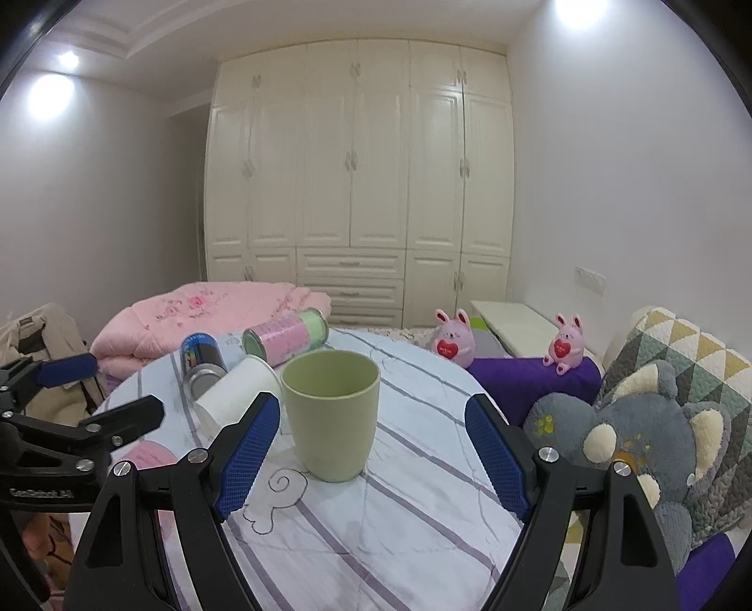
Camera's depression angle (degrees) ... 16
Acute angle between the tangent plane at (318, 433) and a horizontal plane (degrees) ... 86
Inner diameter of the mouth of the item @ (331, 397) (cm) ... 7.2
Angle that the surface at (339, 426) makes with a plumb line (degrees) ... 4
